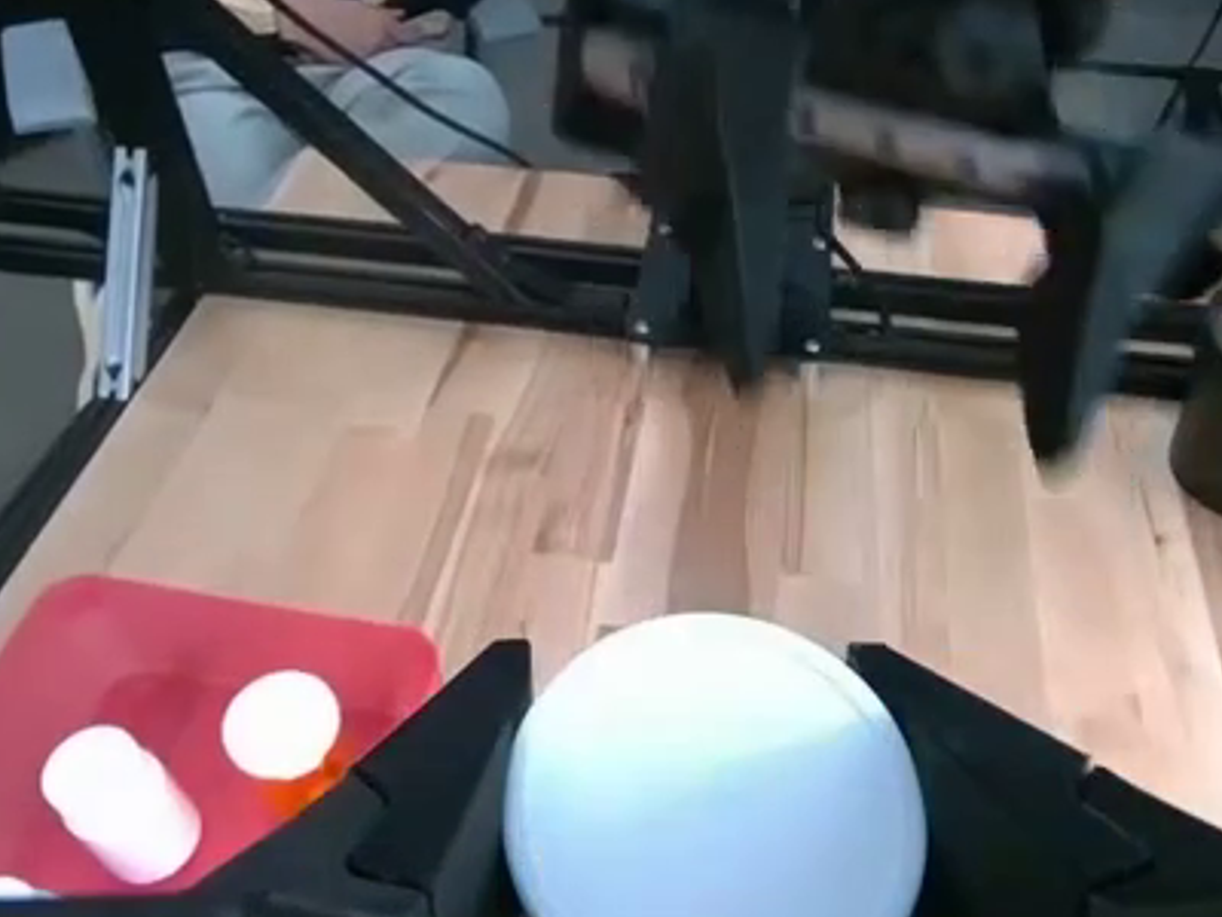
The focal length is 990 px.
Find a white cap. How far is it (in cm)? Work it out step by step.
Position in the image: (719, 793)
Edge pixels: (505, 835), (927, 835)
Size in the image = 927 − 505 = 422 px
Actual size ≈ 3.4 cm
Distance from the camera = focal length × actual size / size in the image = 990 × 3.4 / 422 = 8.0 cm
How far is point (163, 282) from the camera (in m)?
0.661
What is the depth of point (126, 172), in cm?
59.8
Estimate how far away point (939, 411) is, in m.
0.607
